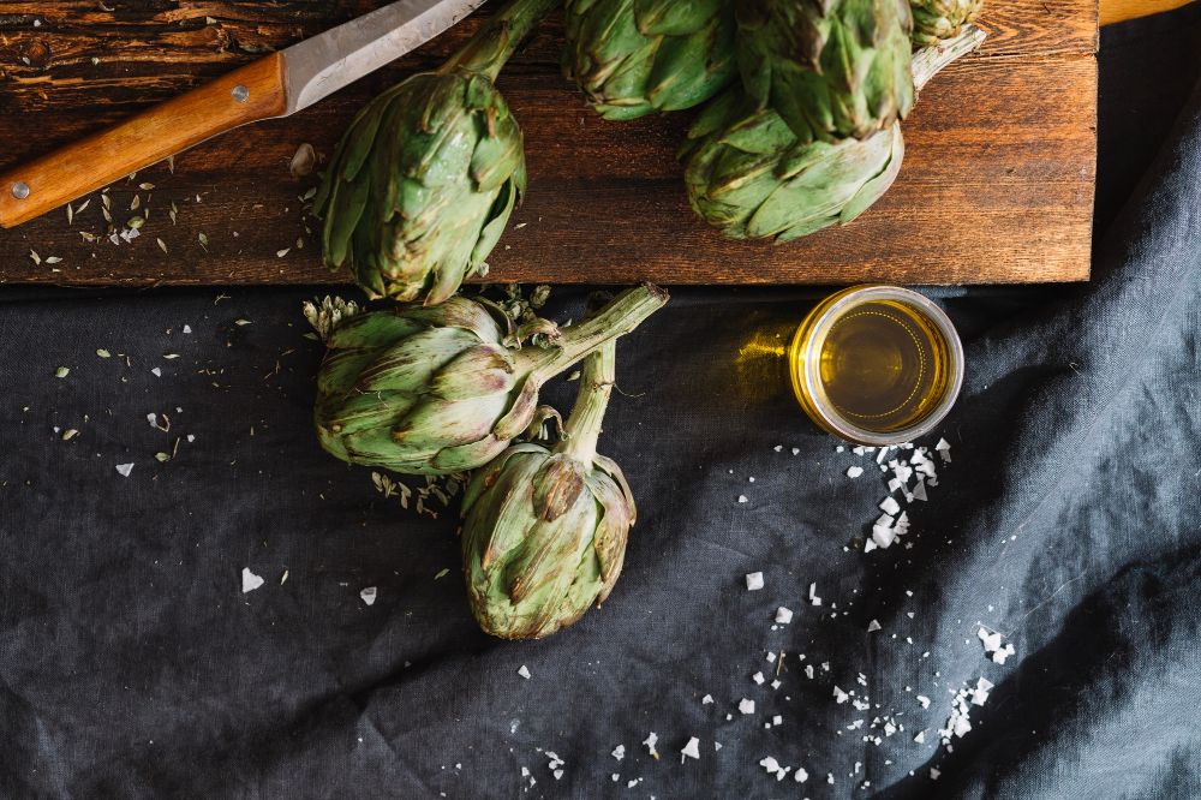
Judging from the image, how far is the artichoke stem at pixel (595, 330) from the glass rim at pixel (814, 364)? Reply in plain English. I get 9.3 centimeters.
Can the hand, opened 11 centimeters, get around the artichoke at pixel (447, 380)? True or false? true
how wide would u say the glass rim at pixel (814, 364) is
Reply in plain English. roughly 6.6 centimeters
